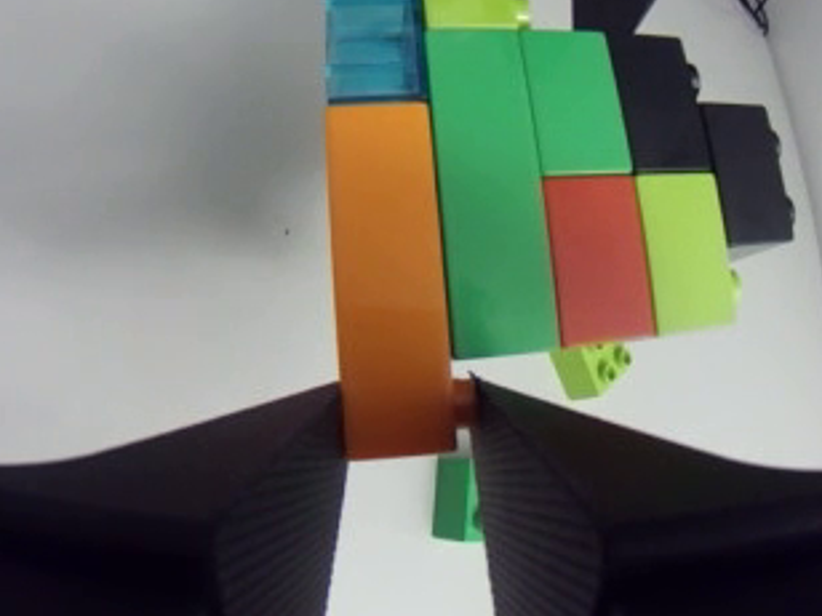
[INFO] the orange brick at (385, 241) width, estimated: 1.9 centimeters
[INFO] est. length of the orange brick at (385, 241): 6.2 centimeters
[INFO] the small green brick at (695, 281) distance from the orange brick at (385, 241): 5.9 centimeters
